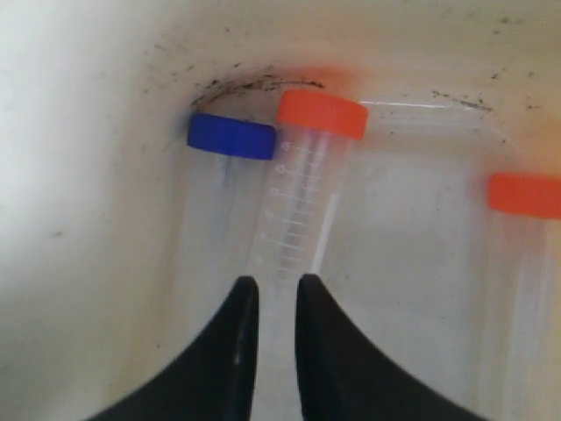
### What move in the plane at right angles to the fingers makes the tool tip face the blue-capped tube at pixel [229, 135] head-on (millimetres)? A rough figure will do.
18 mm left and 34 mm up

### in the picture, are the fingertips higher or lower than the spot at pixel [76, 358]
higher

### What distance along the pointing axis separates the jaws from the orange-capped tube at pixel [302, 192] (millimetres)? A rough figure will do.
approximately 66 mm

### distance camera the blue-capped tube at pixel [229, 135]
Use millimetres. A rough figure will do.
approximately 165 mm

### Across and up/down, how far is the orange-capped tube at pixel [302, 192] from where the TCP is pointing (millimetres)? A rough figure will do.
11 mm right and 9 mm up

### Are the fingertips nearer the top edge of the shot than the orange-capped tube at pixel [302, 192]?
no

